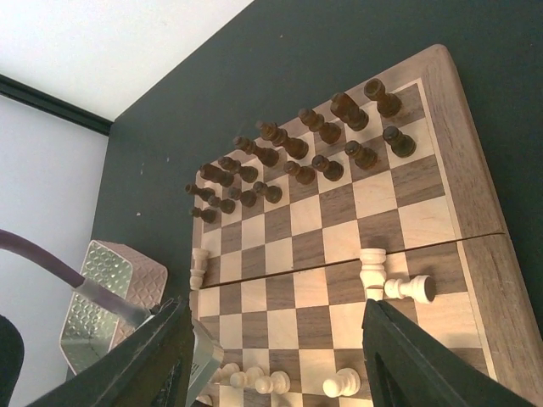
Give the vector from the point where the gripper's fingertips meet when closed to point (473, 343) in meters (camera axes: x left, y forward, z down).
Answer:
(-0.108, 0.081, 0.042)

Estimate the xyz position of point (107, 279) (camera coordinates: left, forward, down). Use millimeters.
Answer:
(266, 547, 124)

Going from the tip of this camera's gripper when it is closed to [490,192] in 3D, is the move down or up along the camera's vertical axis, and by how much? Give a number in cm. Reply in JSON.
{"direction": "up", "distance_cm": 4.0}

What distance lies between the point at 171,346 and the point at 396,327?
0.169ft

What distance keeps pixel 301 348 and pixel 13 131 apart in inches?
29.22

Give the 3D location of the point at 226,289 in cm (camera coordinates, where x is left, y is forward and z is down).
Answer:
(3.9, 31.8, 8.2)

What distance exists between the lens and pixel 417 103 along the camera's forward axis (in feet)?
0.767

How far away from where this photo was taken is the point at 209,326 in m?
0.322

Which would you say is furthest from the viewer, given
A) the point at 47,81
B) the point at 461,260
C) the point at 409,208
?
the point at 47,81

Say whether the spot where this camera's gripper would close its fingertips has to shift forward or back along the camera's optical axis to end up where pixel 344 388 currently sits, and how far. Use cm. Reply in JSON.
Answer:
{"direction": "forward", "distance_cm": 10.9}

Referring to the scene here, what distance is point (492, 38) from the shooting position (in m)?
0.234

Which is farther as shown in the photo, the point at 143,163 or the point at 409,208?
the point at 143,163

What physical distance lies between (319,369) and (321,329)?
2.7 cm

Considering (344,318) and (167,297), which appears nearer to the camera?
(344,318)

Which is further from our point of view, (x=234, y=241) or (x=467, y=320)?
(x=234, y=241)

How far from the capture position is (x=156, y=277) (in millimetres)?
428

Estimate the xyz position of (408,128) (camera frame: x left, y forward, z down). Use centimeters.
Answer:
(-9.9, 23.3, -5.4)

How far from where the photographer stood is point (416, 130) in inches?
9.03

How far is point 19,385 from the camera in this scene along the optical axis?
0.590 meters

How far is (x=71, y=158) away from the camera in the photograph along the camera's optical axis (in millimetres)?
750

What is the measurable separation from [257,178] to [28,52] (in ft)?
1.903

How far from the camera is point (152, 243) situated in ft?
1.605

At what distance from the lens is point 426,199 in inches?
8.35

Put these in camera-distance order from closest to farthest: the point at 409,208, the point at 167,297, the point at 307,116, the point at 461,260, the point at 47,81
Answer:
the point at 461,260
the point at 409,208
the point at 307,116
the point at 167,297
the point at 47,81

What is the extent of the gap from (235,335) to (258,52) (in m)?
0.341

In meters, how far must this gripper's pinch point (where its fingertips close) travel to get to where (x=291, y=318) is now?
0.175

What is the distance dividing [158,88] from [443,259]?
59.3 cm
